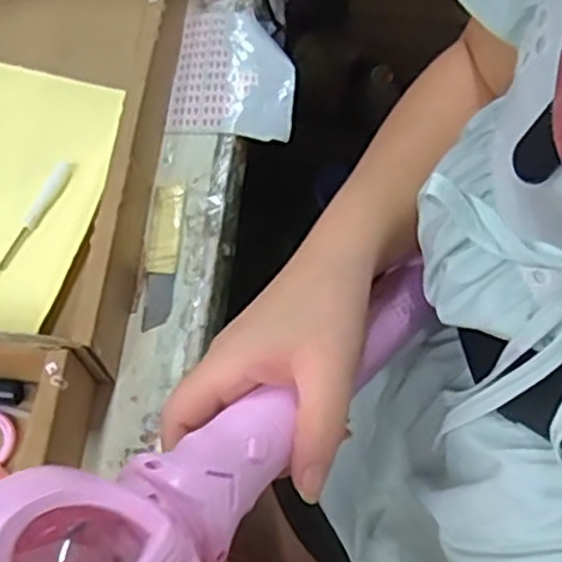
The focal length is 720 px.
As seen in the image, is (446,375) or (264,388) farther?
(446,375)

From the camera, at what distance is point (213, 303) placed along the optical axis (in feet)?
1.513

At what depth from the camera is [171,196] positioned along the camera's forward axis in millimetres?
490

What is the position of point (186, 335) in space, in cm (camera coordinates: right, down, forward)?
(-5.8, 3.5, 44.9)

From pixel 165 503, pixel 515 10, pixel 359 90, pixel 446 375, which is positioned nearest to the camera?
pixel 165 503

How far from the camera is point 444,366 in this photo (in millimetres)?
390

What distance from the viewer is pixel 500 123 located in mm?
310

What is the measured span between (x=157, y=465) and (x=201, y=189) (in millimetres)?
264

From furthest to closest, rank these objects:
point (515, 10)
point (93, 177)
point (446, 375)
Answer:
point (93, 177)
point (446, 375)
point (515, 10)

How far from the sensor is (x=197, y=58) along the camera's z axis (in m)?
0.550

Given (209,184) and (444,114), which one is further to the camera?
(209,184)

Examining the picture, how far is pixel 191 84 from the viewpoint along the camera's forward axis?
1.771 feet

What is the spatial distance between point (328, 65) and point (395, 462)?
2.424 feet

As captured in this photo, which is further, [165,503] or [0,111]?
[0,111]

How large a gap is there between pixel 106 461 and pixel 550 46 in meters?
0.308

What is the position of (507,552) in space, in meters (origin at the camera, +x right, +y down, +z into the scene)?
(0.088, 0.106, 0.270)

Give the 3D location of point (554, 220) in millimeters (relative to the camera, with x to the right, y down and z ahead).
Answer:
(101, -22, 266)

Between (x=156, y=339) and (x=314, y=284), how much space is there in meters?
0.152

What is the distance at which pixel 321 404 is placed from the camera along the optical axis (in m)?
0.309

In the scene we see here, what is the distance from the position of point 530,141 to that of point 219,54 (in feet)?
1.096

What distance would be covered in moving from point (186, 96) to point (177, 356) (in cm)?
20.1

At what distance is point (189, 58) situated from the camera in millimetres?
551

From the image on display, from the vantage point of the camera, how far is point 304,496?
30.2 centimetres
